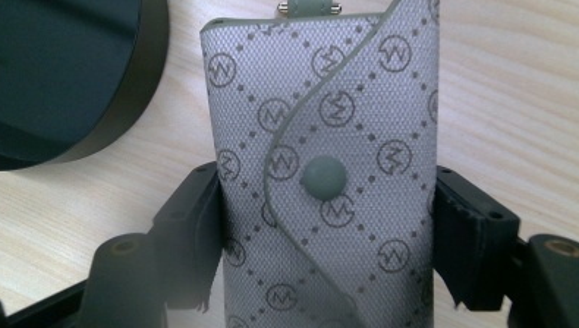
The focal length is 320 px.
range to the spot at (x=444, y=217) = 7.5 centimeters
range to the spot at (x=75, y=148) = 15.0 centimeters
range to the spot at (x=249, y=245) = 7.3 centimeters
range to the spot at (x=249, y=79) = 6.7 centimeters
